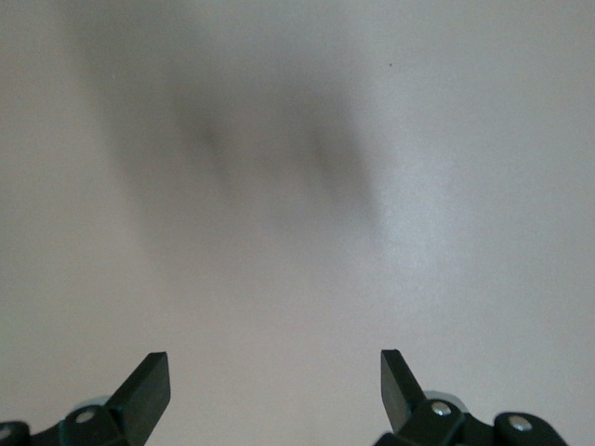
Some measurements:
(1) Depth of the spot at pixel (450, 268) from the viewer, in centimeters?
Solution: About 33.7 centimetres.
(2) I want to know how far the spot at pixel (73, 392) is from the camera. Use centimeters.
Solution: About 42.8 centimetres.
(3) In terms of distance to the camera, which is greater: the spot at pixel (310, 386) or the spot at pixel (336, 107)?
Solution: The spot at pixel (310, 386).
(4) Tell me: the spot at pixel (256, 273) or the spot at pixel (443, 94), which is nearer the camera?
Solution: The spot at pixel (443, 94).
(5) what is distance of the spot at pixel (365, 154) to the camera
Use centimeters.
Solution: About 33.2 centimetres.
(6) Can you measure the spot at pixel (365, 154) to the spot at pixel (443, 94), in centimeters?
Solution: About 8.4 centimetres.
